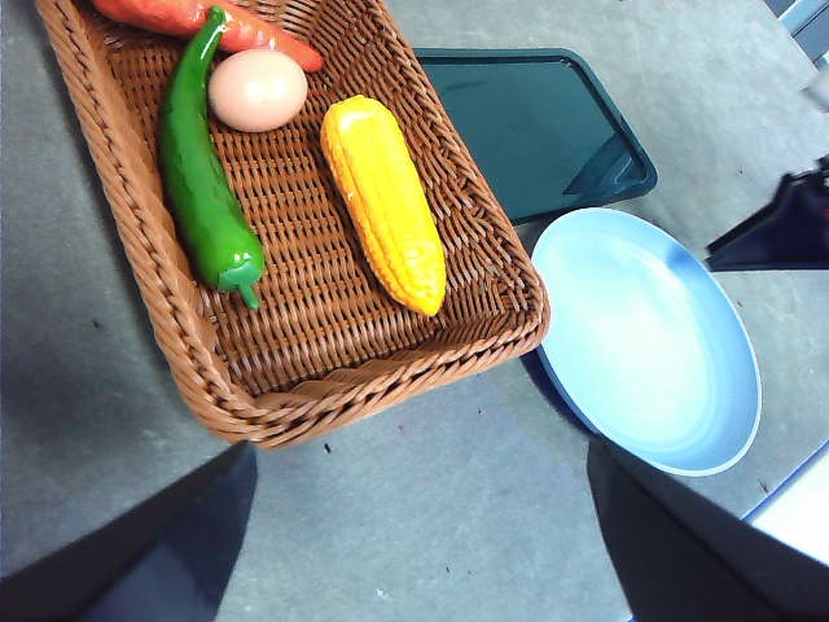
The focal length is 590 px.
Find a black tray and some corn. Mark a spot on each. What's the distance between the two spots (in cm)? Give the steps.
Black tray: pixel (531, 123), depth ≈ 50.0 cm
Corn: pixel (385, 202), depth ≈ 32.1 cm
Offset in the image plane ≈ 15.1 cm
Depth offset = 50.0 - 32.1 = 17.9 cm
Total distance = √(offset in the image plane² + depth offset²) = √(15.1² + 17.9²) = 23.4 cm
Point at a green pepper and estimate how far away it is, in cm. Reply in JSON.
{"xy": [198, 175], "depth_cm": 29.2}
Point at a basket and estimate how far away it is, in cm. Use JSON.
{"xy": [144, 277], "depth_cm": 23.4}
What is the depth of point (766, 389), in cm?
47.7
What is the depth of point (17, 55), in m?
0.327
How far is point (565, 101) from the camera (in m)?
0.538
